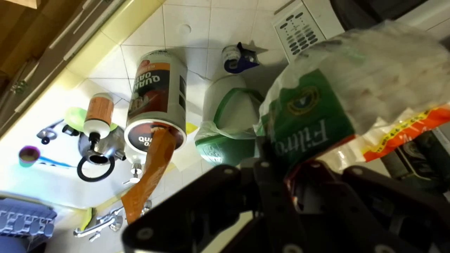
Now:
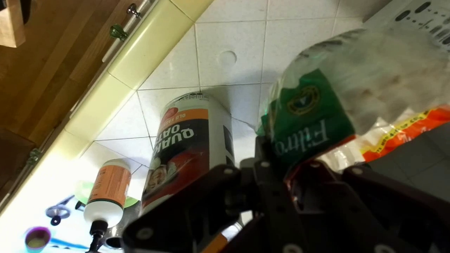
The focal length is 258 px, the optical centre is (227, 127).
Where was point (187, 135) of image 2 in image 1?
[156, 80]
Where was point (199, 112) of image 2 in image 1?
[164, 65]
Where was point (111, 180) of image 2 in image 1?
[101, 107]
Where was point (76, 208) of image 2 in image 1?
[63, 132]
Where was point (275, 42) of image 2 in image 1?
[217, 21]
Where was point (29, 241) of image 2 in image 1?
[22, 156]
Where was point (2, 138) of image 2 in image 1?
out of view
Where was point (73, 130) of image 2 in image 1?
[73, 69]
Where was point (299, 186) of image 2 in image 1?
on the gripper
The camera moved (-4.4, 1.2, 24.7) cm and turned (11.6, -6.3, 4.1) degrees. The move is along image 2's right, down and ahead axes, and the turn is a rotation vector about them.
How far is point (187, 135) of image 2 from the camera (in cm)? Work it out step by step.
In image 1: (156, 80)
Lens distortion: small
With the camera's turn undone = (156, 80) rotated by (-11.6, 6.3, -4.1) degrees = (185, 137)
Parallax in x = 185 − 187 = -2 px, too small to triangulate
Depth ≈ 37.0 cm
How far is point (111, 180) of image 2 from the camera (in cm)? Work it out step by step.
In image 1: (101, 107)
Lens distortion: small
With the camera's turn undone = (101, 107) rotated by (-11.6, 6.3, -4.1) degrees = (134, 167)
Parallax in x = 134 − 111 = 23 px
Pixels from centre = 134 − 227 = -93 px
Depth = (focal length × move right − pixels from centre × move ahead) ÷ parallax = (258 × (-4.4) − (-93) × 24.7) ÷ 23 = (-1135.2 − (-2297.1)) ÷ 23 = 1161.9 ÷ 23 = 50.5 cm
